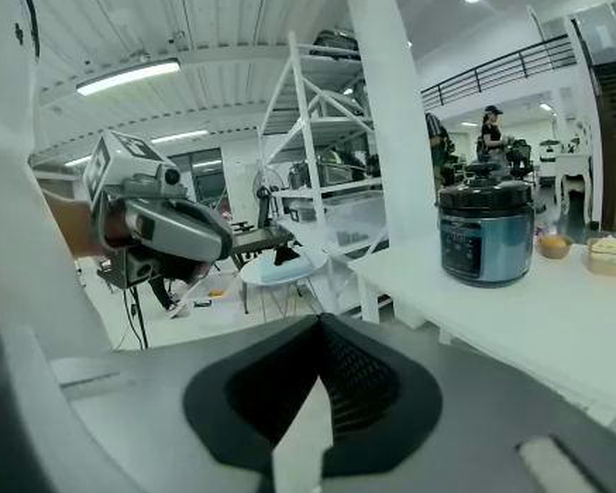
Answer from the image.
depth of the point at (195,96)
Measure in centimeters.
293 cm.
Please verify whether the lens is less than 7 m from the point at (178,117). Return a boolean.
True
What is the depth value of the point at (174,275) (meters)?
0.21 m.
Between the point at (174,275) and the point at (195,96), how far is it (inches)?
165 in.
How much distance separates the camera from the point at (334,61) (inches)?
42 in.
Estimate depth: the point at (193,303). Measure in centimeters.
179 cm.
